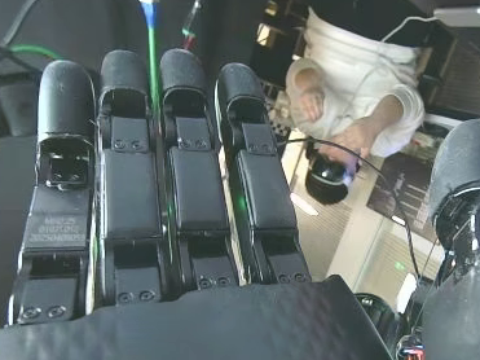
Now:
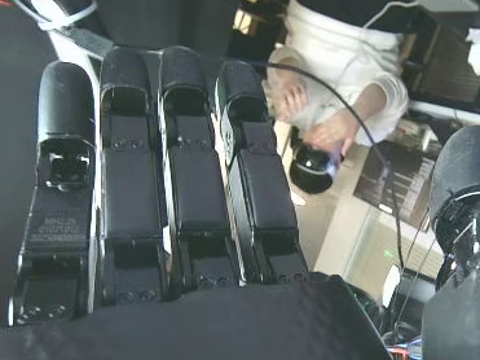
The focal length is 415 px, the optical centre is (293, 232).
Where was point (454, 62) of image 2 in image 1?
[471, 77]
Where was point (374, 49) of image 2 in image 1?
[391, 62]
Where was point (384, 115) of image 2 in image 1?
[400, 127]
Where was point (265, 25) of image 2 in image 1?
[283, 37]
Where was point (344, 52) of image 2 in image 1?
[362, 64]
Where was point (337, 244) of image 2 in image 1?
[348, 254]
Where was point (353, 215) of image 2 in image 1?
[366, 226]
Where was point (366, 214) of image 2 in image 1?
[379, 225]
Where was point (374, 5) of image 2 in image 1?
[393, 20]
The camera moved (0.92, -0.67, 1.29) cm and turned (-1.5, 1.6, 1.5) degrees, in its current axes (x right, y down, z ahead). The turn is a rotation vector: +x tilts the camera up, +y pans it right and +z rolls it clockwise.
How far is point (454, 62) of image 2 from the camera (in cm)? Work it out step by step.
In image 1: (471, 77)
Lens distortion: small
Without the rotation = (471, 77) rotated by (1.5, -1.6, -1.5) degrees = (455, 62)
Shift in x = 455 - 454 = 1 px, too small to triangulate
Estimated depth ≈ 177.3 cm
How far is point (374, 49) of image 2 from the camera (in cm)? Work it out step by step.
In image 1: (391, 62)
Lens distortion: small
Without the rotation = (391, 62) rotated by (1.5, -1.6, -1.5) degrees = (375, 48)
Shift in x = 375 - 374 = 1 px, too small to triangulate
Estimated depth ≈ 140.8 cm
